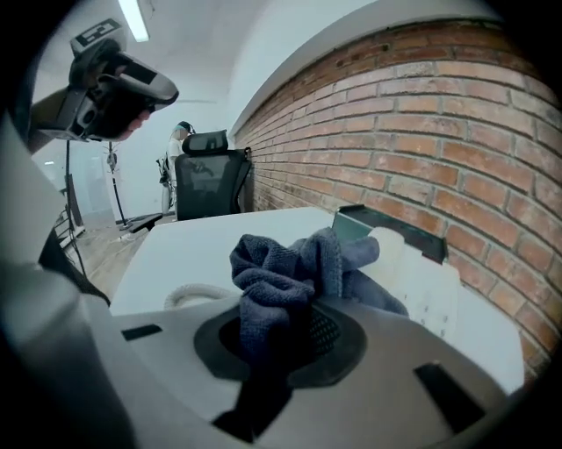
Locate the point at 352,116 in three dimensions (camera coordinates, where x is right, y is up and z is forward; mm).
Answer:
(230, 366, 345)

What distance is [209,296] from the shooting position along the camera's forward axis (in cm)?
15.0

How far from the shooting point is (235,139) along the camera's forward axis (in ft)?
6.896

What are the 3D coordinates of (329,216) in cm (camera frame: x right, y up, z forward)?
(17.5, 3.2, 49.8)

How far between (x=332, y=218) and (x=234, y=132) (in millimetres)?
2302

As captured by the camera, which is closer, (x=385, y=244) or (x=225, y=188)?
(x=385, y=244)

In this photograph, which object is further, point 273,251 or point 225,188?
point 225,188

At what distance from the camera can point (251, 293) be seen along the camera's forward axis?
0.232ft

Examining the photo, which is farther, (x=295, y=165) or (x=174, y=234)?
(x=295, y=165)

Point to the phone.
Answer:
(424, 279)

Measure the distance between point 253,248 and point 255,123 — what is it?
1.482 m

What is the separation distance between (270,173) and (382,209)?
80.1 cm

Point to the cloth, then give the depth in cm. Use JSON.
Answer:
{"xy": [294, 268], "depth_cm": 8.5}

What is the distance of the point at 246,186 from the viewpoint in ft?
5.418

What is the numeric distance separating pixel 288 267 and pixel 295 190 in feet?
2.174

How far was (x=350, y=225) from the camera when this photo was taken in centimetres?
27.9

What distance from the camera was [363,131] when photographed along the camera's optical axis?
13.03 inches

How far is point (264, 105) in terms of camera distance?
0.907 m

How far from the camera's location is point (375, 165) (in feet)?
1.071
